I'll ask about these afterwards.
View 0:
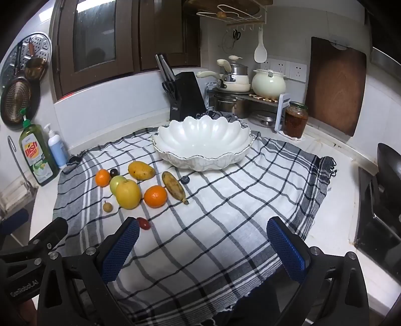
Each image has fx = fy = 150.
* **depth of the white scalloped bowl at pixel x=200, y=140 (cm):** 51.7
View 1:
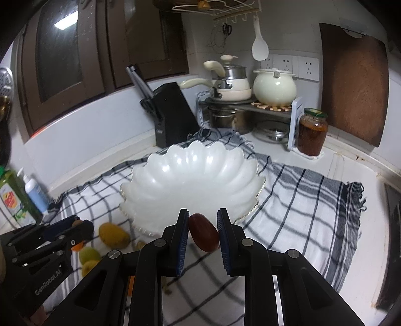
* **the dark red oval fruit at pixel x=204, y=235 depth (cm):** 10.3
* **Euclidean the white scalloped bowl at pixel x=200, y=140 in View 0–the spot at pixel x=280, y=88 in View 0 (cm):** 42.2
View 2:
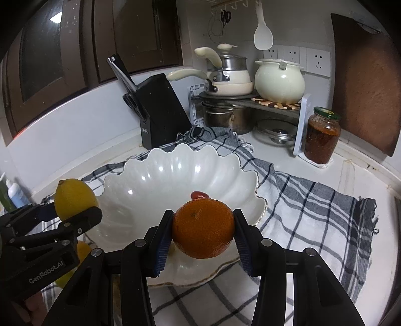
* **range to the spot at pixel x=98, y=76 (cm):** 36.9
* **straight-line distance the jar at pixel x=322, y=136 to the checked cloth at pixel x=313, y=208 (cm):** 19.7
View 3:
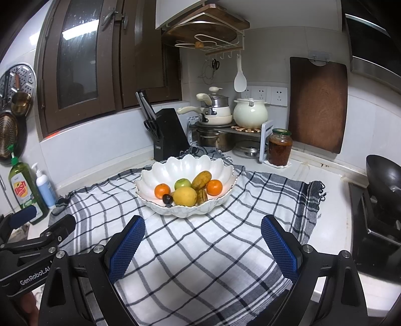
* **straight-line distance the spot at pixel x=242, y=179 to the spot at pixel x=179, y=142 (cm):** 34.6
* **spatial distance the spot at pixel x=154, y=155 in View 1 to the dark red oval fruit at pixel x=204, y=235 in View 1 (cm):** 32.2
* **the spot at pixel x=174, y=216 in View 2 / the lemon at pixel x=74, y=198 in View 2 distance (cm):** 10.2
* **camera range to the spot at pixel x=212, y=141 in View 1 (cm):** 56.1
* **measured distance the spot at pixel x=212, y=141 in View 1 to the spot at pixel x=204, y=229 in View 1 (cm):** 48.2
